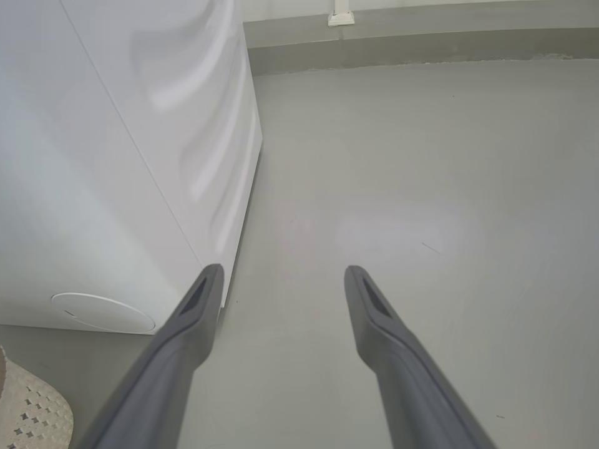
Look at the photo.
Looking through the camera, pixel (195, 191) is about 12.2 inches away.
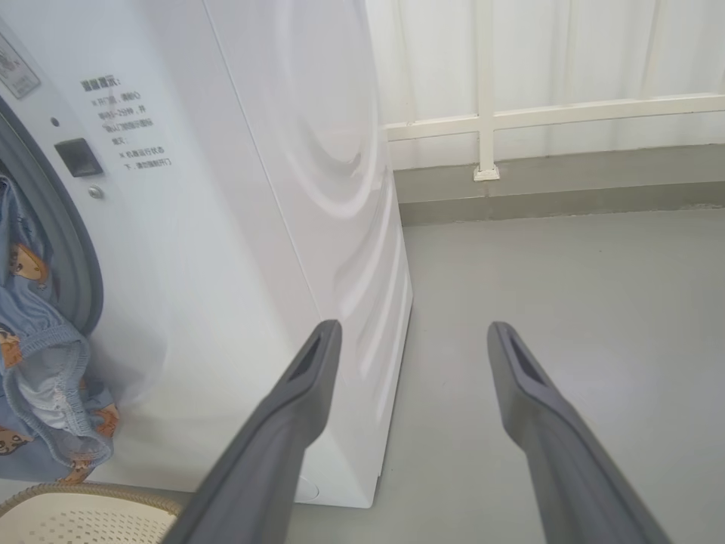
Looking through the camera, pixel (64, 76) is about 7.8 inches away.
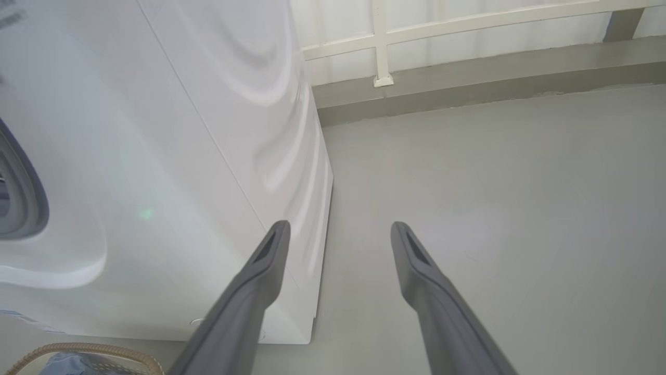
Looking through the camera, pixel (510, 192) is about 21.4 inches away.
